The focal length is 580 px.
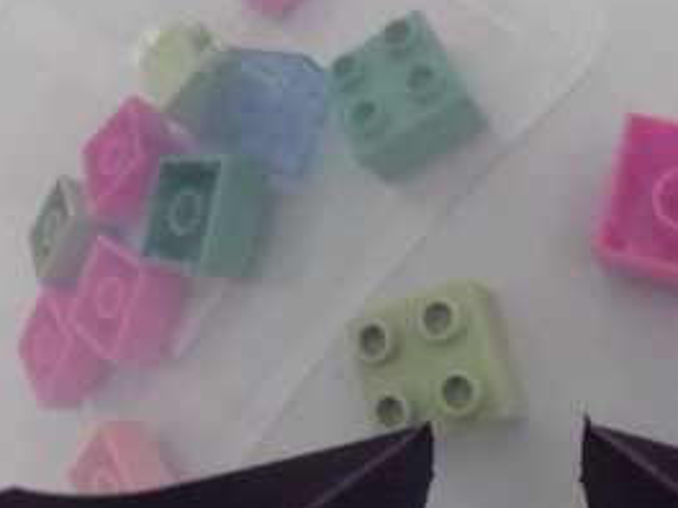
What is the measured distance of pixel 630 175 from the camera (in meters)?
0.107

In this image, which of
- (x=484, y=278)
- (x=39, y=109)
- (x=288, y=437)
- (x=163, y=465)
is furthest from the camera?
(x=39, y=109)

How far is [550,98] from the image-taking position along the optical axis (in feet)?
0.457

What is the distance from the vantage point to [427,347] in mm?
122

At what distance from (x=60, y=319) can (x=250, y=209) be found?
8.5 centimetres

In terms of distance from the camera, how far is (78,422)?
0.716 ft

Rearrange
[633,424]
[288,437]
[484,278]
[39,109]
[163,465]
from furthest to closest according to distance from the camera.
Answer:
[39,109] > [163,465] > [288,437] > [484,278] > [633,424]

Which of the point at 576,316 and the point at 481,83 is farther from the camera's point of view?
the point at 481,83

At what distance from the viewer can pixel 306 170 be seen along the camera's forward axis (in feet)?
0.571

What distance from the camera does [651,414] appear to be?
0.111 metres

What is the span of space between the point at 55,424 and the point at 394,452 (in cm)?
20.4

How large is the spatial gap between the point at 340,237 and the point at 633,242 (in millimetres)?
82

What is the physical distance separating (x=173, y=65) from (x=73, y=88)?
0.138 m

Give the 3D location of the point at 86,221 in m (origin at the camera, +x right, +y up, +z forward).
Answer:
(-0.093, 0.012, 0.198)

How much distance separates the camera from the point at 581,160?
0.433 feet

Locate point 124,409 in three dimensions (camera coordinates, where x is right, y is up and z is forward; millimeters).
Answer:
(-82, -54, 201)

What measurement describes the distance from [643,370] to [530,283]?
0.034m

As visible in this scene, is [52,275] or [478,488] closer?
[478,488]

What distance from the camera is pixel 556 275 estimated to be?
130 mm

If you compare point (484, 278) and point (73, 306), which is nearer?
point (484, 278)

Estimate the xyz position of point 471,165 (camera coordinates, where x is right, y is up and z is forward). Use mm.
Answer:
(34, 23, 147)

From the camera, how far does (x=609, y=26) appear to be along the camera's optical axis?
0.444 ft

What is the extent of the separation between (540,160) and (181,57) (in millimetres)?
115
